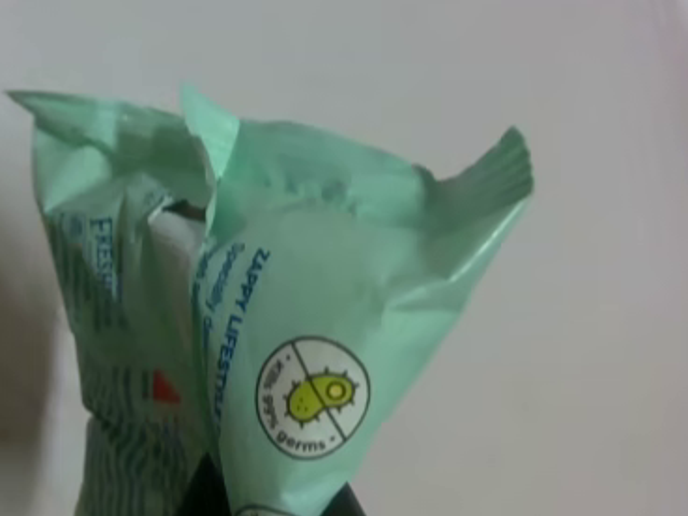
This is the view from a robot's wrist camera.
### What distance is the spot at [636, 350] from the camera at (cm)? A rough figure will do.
25

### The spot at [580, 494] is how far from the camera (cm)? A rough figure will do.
28

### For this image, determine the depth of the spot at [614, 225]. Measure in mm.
221

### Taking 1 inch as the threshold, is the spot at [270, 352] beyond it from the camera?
Yep.

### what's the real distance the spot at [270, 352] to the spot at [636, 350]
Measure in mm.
216

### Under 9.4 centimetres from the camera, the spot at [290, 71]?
Nope.

